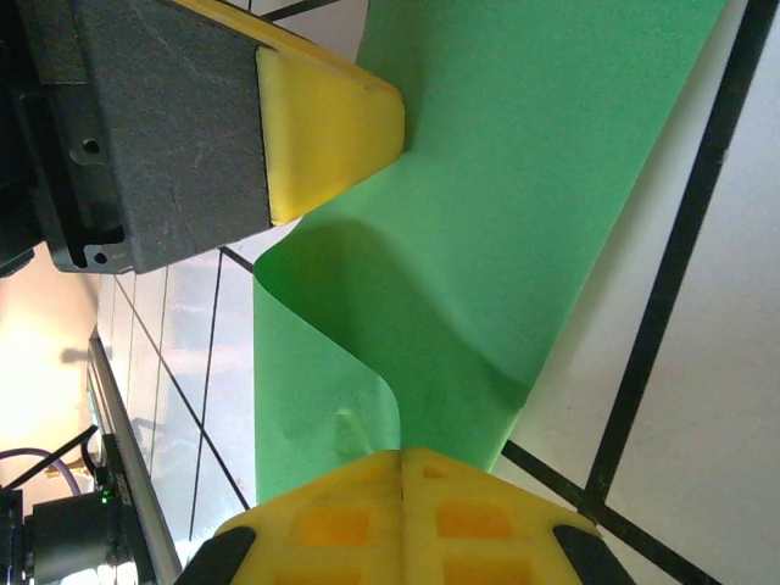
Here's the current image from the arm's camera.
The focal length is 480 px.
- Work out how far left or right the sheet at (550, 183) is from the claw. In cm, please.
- Right: 2.7cm
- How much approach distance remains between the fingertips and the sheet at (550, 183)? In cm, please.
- 2.1cm
